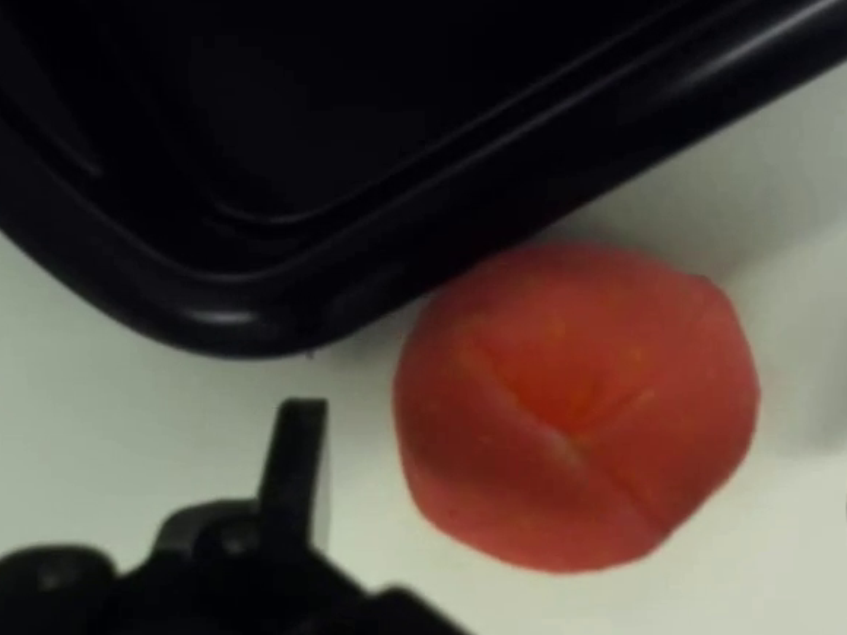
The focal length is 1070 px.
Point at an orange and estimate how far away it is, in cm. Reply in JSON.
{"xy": [574, 405], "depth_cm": 13.4}
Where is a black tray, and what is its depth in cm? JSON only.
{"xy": [260, 305], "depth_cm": 16.2}
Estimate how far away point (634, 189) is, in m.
0.174
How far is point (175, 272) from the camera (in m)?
0.163
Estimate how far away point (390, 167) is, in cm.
17.9
